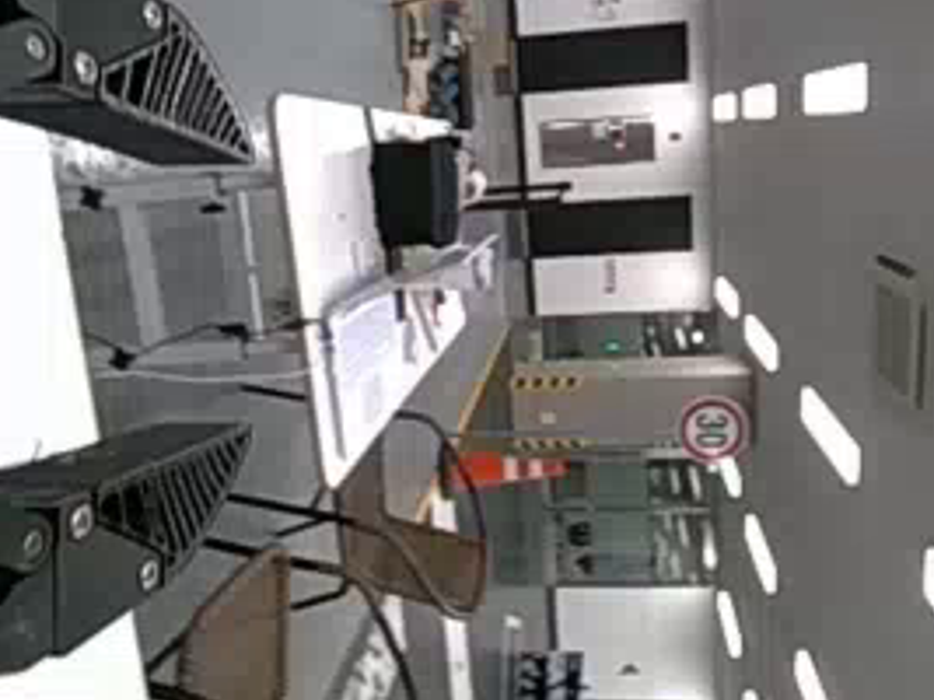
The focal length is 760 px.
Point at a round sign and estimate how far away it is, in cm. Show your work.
Position in the image: (715, 418)
Endpoints: (680, 430), (746, 430)
Size in pixels = 746 - 680 = 66 px
Physical size ~ 45.3 cm
Depth = focal length * physical size / size in pixels = 760 * 45.3 / 66 = 521.6 cm
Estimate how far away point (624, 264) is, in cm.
957.8
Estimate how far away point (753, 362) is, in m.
7.556
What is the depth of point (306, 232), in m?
1.128
